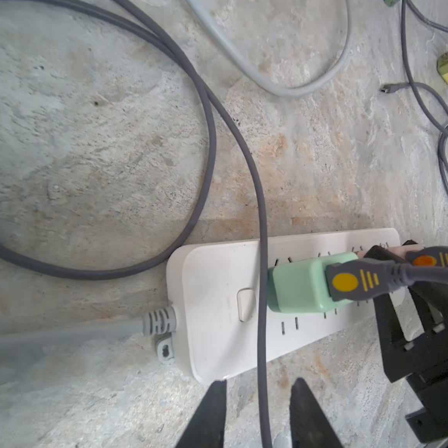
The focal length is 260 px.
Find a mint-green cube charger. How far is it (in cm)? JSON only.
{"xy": [299, 291], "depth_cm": 13.3}
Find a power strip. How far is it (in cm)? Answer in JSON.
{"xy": [208, 270], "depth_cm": 13.8}
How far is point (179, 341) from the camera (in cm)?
13.6
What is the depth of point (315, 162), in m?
0.235
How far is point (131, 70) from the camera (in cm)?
15.2
